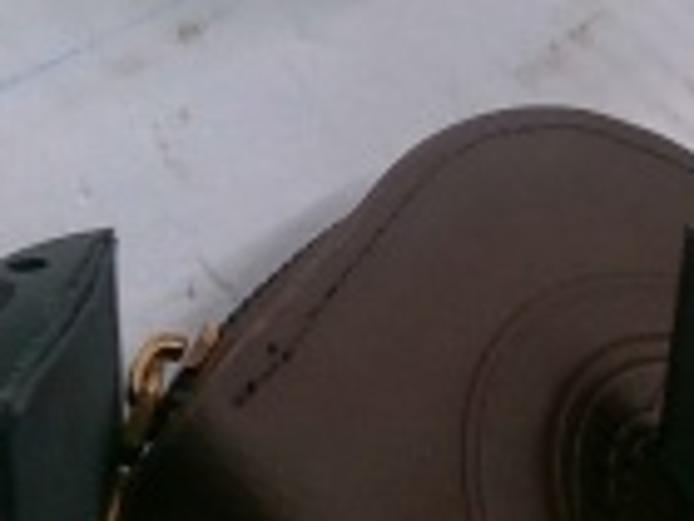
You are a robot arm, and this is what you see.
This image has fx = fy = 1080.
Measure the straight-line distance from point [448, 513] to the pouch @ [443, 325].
0.6in
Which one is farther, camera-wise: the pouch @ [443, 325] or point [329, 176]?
Point [329, 176]
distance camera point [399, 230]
3.8in
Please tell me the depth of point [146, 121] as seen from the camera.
5.4in
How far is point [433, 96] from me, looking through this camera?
6.5in
